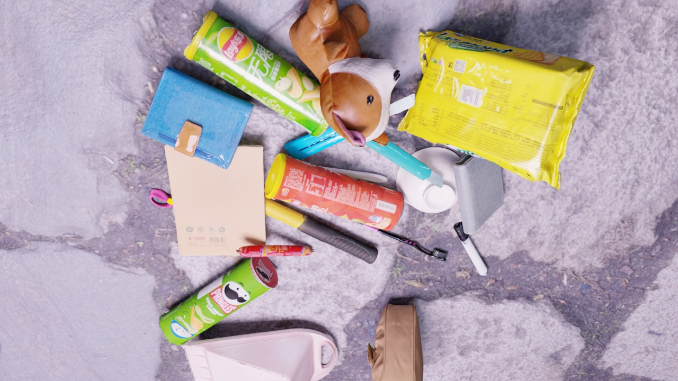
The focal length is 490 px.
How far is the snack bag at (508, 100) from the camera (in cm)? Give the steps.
Opposite edges: (418, 39), (588, 87)
Physical span across the line of sight ≈ 23.5 cm
Span in the image = √((588 − 418)² + (87 − 39)²) = 177 px
Distance = focal length × physical span / span in the image = 490 × 23.5 / 177 = 65.1 cm
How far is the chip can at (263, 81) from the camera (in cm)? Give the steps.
Opposite edges: (190, 42), (327, 125)
Physical span across the line of sight ≈ 22.5 cm
Span in the image = √((327 − 190)² + (125 − 42)²) = 160 px
Distance = focal length × physical span / span in the image = 490 × 22.5 / 160 = 68.9 cm
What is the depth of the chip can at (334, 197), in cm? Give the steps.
Opposite edges: (267, 174), (402, 211)
Physical span across the line of sight ≈ 22.2 cm
Span in the image = √((402 − 267)² + (211 − 174)²) = 140 px
Distance = focal length × physical span / span in the image = 490 × 22.2 / 140 = 77.7 cm
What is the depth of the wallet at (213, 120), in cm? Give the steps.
Opposite edges: (152, 99), (242, 136)
Physical span across the line of sight ≈ 13.8 cm
Span in the image = √((242 − 152)² + (136 − 99)²) = 97 px
Distance = focal length × physical span / span in the image = 490 × 13.8 / 97 = 69.7 cm
